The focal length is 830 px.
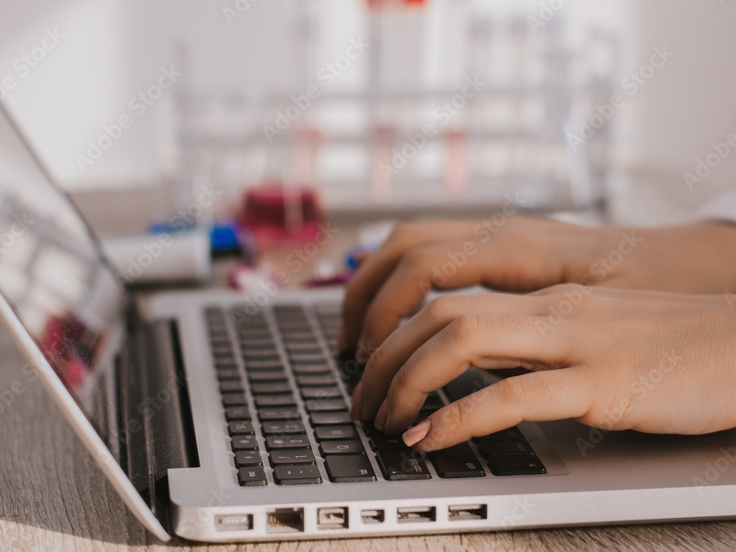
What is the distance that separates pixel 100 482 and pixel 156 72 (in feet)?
6.34

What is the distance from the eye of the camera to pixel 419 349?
0.42 metres

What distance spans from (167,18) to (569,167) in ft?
4.72

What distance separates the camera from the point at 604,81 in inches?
39.7

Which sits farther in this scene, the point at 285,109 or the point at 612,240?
the point at 285,109

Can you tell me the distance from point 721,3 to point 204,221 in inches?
48.6

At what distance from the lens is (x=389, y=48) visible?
988mm

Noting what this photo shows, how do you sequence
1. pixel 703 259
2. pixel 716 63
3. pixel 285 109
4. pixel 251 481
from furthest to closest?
pixel 716 63 → pixel 285 109 → pixel 703 259 → pixel 251 481

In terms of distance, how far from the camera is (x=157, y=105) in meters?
0.93

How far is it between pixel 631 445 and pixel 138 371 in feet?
1.01

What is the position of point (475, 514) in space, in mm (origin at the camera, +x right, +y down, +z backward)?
(47, 105, -365)

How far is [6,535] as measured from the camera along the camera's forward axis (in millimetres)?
373

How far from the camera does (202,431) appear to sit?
420 mm

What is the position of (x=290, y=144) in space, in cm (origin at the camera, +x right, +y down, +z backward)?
(-9, -15, -95)

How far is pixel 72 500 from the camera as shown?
404 mm

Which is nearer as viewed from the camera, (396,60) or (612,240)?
(612,240)

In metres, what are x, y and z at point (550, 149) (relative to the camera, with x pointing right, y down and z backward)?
(0.23, -0.16, -1.02)

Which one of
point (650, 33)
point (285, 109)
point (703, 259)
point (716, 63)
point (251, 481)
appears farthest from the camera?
point (650, 33)

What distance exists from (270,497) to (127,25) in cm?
203

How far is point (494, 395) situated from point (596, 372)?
0.05 m

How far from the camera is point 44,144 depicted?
7.10 ft

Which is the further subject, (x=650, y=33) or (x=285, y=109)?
(x=650, y=33)

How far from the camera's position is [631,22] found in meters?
2.13
